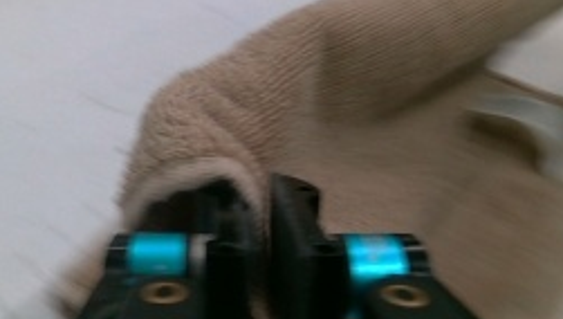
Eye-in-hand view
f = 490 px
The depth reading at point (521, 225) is 287 millimeters.
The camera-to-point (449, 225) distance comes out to 266 millimeters.
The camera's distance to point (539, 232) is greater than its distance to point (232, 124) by 160 millimeters.
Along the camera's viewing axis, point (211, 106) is 129 millimeters out.
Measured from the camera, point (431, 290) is 75 millimeters away.
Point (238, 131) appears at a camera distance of 130 millimeters.
